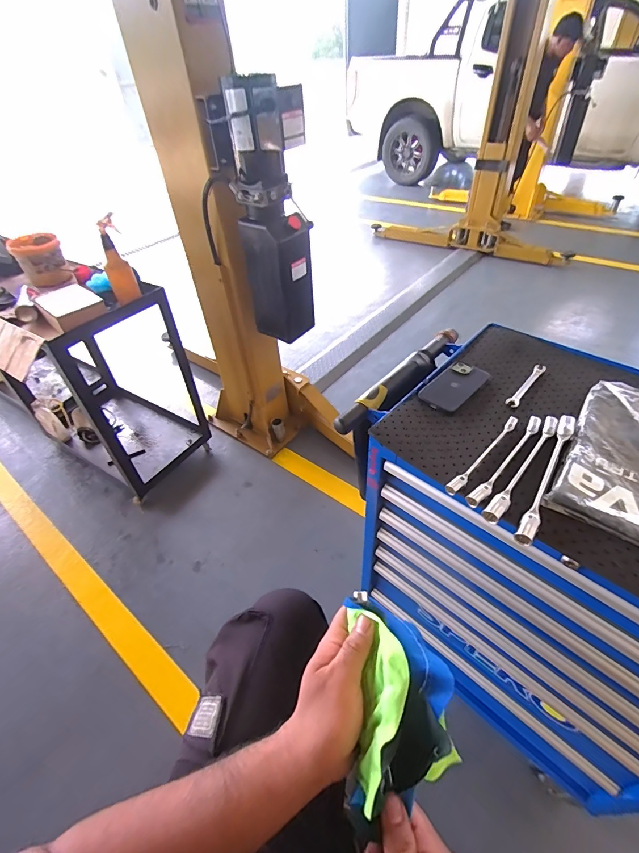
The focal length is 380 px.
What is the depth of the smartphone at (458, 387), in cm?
73.1
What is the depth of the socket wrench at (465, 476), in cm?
60.8
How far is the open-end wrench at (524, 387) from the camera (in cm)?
72.3
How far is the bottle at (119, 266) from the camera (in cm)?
131.9
